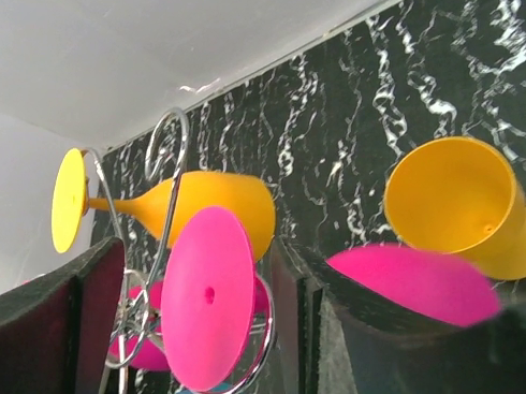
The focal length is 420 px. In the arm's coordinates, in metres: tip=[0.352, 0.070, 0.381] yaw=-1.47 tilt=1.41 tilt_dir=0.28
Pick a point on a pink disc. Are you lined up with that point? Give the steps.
Pink disc: at (208, 296)
Going straight down, the gripper lands at: (241, 257)
Gap right in the picture ≈ -0.025 m
Gap up in the picture ≈ -0.011 m
Picture right, in the arm's axes = (cos(yaw), sin(yaw)) = (cos(-1.47), sin(-1.47)) = (0.101, -0.995)
Picture up, in the arm's axes = (-sin(yaw), cos(yaw)) = (0.995, 0.101)
Move = gap right × picture right + gap up × picture up = -0.025 × (0.101, -0.995) + (-0.011) × (0.995, 0.101) = (-0.013, 0.024) m
Goal = tip + move = (0.352, 0.070) + (-0.013, 0.024) = (0.339, 0.094) m
Distance to move = √((-0.013)² + 0.024²) = 0.027 m
Lined up (within 0.02 m)? 0.027 ≥ 0.02, so no
